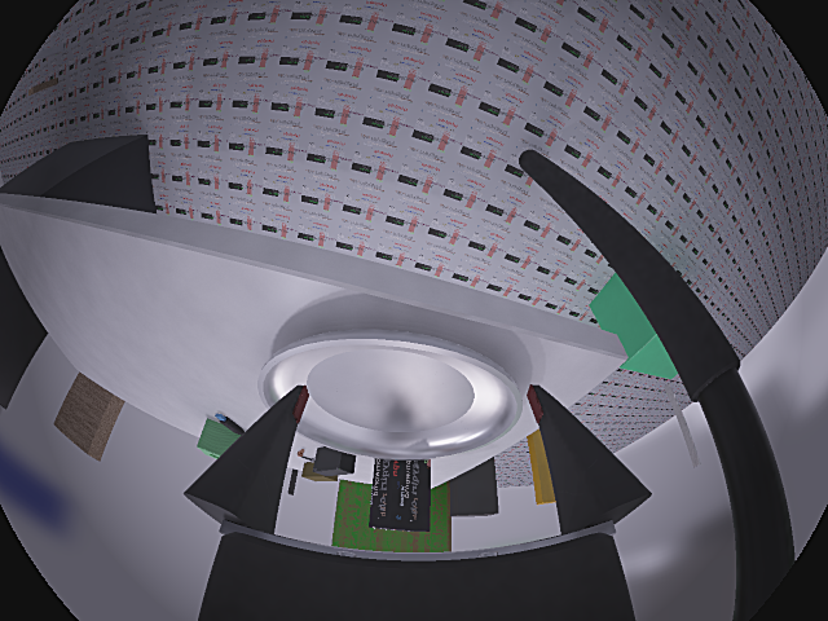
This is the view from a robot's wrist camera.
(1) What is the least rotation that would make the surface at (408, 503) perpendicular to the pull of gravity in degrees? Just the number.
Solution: 90
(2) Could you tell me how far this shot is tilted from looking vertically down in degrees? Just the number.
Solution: 44
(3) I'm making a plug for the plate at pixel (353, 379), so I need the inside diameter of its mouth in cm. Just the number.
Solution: 20.3
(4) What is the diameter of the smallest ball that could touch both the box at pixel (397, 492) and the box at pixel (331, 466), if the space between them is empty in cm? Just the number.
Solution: 2.5
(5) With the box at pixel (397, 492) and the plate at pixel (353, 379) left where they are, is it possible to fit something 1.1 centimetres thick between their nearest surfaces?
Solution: no
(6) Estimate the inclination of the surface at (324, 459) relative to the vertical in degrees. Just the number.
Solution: 0
